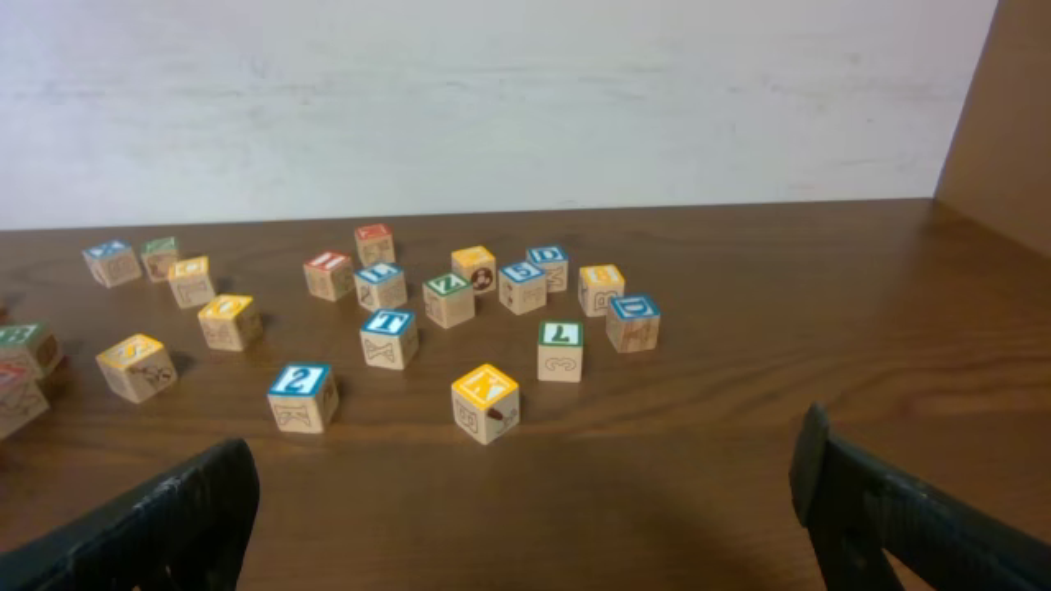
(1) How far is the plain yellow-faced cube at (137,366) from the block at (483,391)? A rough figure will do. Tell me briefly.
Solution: Best guess: 23 centimetres.
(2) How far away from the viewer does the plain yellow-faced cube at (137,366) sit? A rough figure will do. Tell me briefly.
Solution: Roughly 34 centimetres.
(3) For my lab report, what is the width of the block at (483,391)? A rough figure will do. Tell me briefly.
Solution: Somewhere near 5 centimetres.
